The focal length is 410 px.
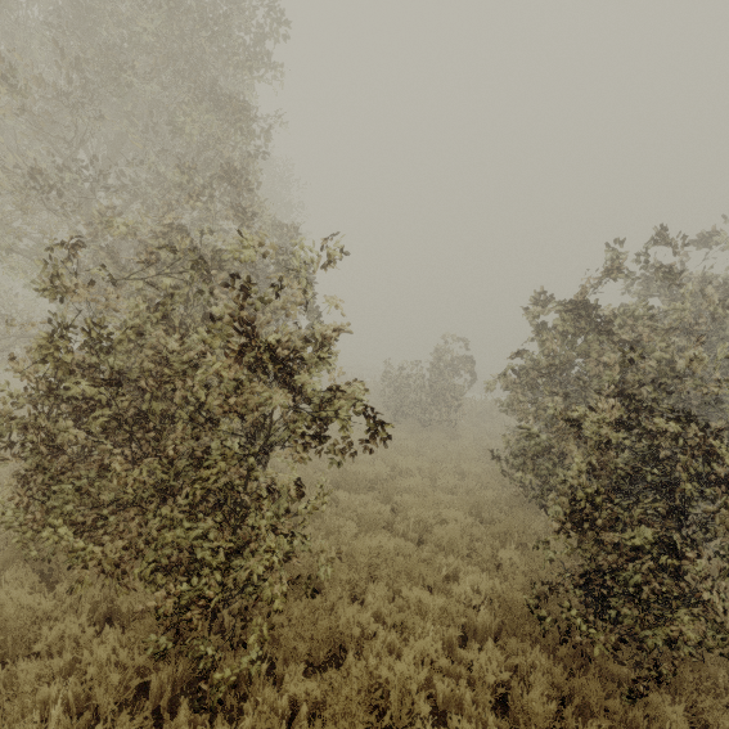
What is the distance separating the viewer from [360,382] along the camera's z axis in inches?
160

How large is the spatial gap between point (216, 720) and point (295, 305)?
3844 mm

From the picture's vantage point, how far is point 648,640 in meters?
4.55

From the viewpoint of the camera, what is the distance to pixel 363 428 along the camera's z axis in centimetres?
1667

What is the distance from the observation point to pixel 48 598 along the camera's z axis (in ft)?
14.7

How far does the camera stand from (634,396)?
5.08 metres

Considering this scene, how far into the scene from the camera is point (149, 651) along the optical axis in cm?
353

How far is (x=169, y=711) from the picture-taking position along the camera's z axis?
3.84 metres

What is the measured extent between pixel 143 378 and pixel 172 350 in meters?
0.39

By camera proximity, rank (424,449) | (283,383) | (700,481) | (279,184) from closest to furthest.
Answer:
(283,383) < (700,481) < (424,449) < (279,184)

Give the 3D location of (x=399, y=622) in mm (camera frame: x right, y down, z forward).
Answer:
(420, 3230, 5146)

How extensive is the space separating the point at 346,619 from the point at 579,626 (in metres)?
2.57

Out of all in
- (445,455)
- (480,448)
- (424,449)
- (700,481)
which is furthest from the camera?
(480,448)

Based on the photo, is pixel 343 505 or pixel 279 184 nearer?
pixel 343 505

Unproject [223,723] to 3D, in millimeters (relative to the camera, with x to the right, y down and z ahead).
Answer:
(-1326, 3345, 3757)

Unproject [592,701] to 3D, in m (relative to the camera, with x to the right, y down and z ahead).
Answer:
(2.25, 3.36, 4.19)

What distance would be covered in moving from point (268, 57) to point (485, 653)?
39.2 feet

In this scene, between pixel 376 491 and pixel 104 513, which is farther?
pixel 376 491

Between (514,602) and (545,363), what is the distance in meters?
3.68

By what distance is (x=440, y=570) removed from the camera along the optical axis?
679 cm

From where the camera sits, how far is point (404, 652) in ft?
14.9

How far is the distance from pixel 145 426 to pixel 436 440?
1352 centimetres

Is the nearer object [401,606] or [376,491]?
[401,606]
